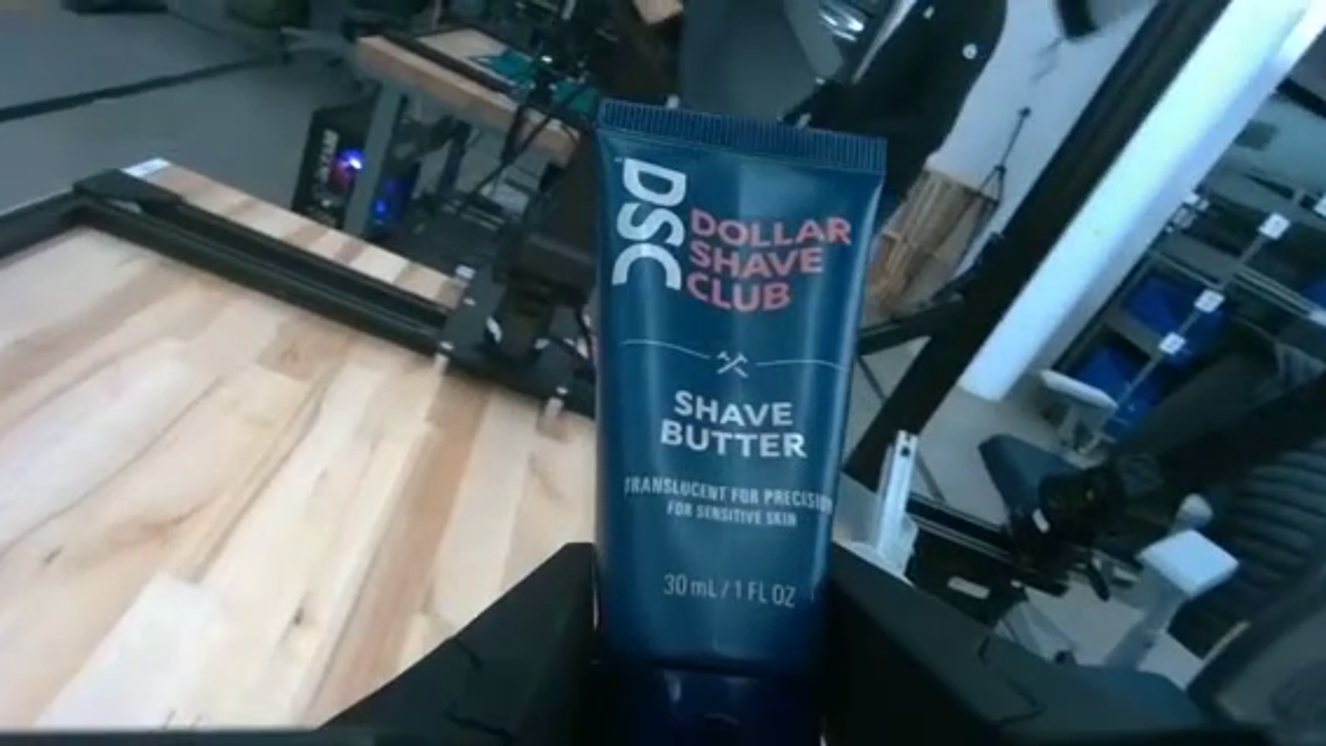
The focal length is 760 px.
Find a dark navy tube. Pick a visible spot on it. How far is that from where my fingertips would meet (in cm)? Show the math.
Where the fingertips would meet: pixel (701, 560), depth: about 11.0 cm
Dark navy tube: pixel (733, 373), depth: about 9.0 cm
Ahead = object depth - fingertip depth = 9.0 - 11.0 = -2.0 cm
Right of the fingertips: about 0.2 cm
Down from the fingertips: about -2.6 cm
Distance = sqrt(ahead^2 + right^2 + down^2) = sqrt((-2.0)^2 + 0.2^2 + (-2.6)^2) = 3.3 cm
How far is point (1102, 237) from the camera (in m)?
3.928
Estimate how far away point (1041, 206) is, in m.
0.614
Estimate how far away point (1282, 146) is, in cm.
408.6
